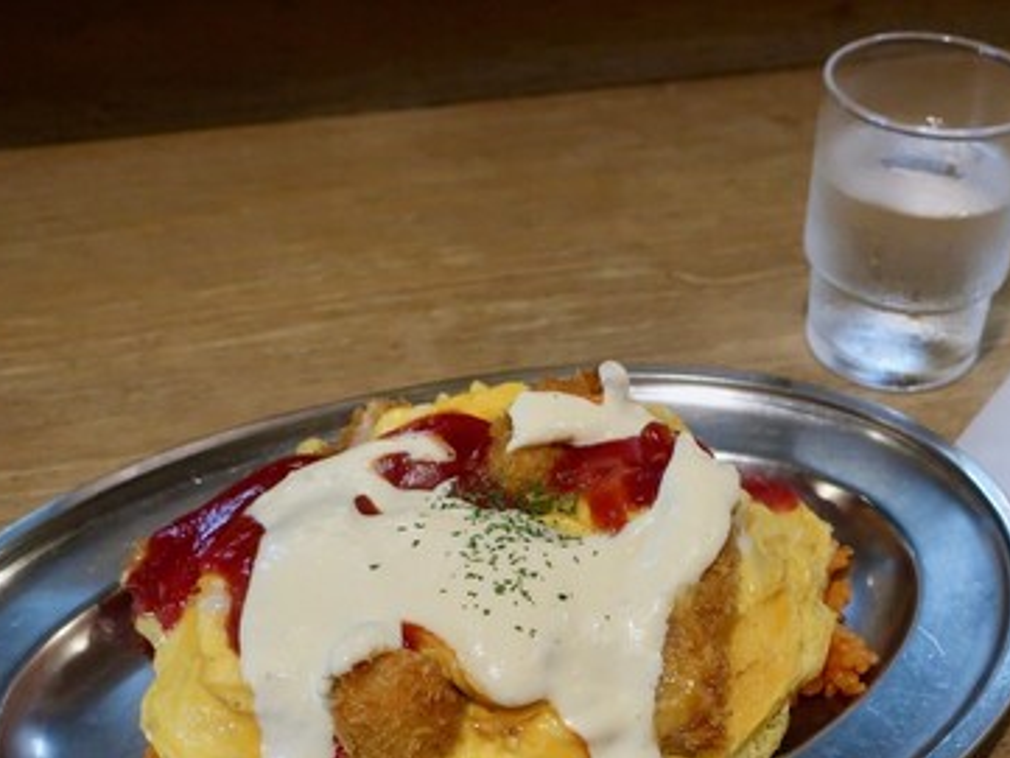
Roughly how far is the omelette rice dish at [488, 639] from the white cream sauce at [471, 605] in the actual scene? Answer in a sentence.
The distance separating the omelette rice dish at [488, 639] and the white cream sauce at [471, 605] is roughly 0.4 inches.
